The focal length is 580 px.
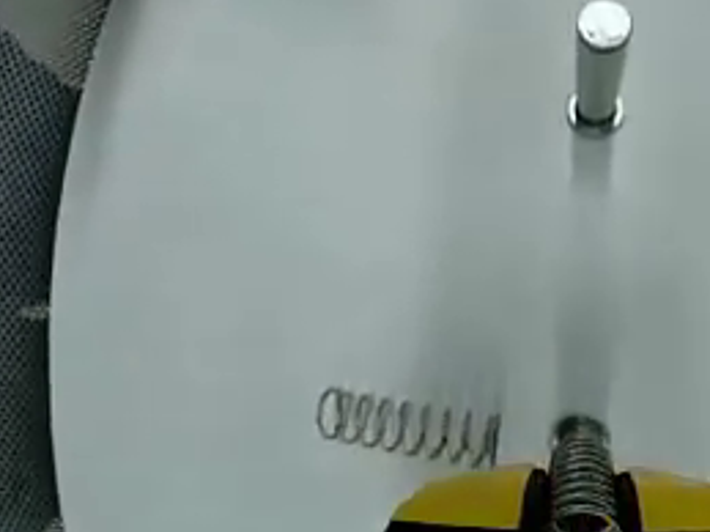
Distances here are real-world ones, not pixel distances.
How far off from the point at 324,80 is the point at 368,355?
0.294ft

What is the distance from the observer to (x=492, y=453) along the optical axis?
0.16 metres

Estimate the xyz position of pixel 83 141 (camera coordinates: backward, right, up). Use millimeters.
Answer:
(-232, -123, 49)

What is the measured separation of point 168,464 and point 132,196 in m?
0.10

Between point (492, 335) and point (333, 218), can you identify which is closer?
point (492, 335)

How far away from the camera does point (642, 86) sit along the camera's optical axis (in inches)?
5.93

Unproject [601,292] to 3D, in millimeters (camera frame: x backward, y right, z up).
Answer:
(-151, 68, -8)

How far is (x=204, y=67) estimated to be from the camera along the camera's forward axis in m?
0.21

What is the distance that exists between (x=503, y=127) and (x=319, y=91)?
2.51 inches

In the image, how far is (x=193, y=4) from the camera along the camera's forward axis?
0.22m

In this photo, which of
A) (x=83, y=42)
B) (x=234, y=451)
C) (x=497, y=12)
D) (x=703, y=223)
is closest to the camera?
(x=703, y=223)

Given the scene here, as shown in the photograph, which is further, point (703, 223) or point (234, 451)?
point (234, 451)

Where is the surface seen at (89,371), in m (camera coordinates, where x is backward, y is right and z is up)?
(-0.219, -0.113, -0.043)

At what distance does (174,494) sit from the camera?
0.656ft

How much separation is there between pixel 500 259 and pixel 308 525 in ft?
0.35

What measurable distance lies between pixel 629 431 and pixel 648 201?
67mm

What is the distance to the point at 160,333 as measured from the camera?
8.08 inches

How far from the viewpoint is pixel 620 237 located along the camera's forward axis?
15.0cm

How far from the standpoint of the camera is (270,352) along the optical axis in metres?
0.19

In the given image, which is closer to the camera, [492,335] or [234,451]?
[492,335]

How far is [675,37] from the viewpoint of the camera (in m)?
0.15

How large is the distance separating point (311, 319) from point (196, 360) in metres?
0.05

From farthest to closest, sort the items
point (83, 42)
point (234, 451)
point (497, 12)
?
point (83, 42) > point (234, 451) > point (497, 12)
